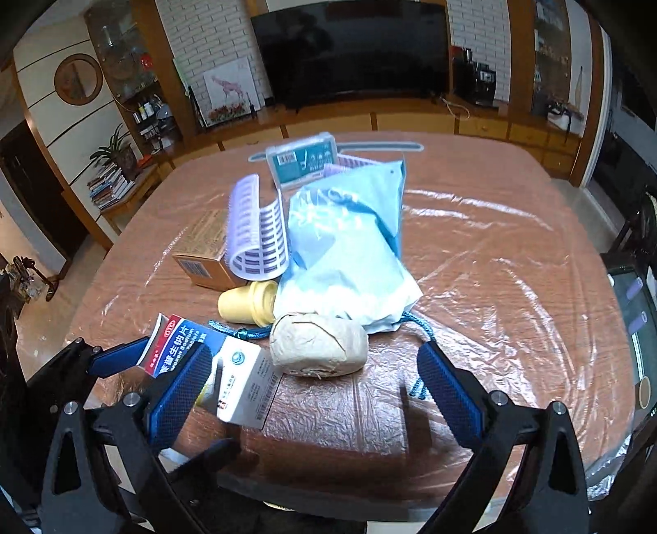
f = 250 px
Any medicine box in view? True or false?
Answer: True
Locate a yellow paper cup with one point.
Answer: (246,304)
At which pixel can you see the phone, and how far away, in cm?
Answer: No phone visible
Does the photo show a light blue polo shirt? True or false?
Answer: False
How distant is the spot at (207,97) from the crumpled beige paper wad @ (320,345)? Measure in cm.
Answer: About 226.1 cm
